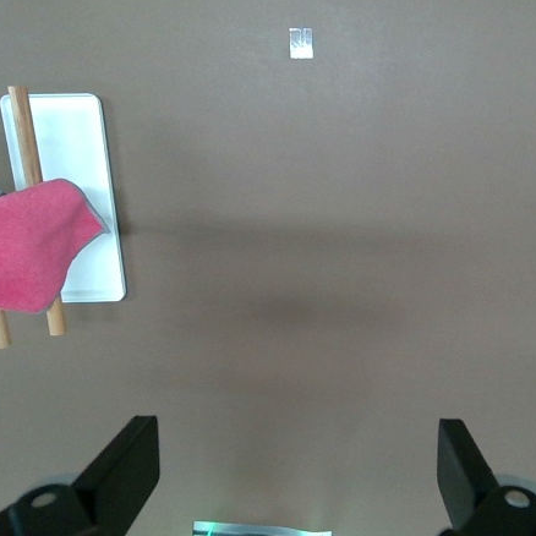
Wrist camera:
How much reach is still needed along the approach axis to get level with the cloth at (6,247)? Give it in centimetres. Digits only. 25.0
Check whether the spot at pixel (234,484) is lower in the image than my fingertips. yes
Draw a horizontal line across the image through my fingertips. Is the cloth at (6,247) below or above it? above
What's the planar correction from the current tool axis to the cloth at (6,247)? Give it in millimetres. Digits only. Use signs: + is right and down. (-273, -40)
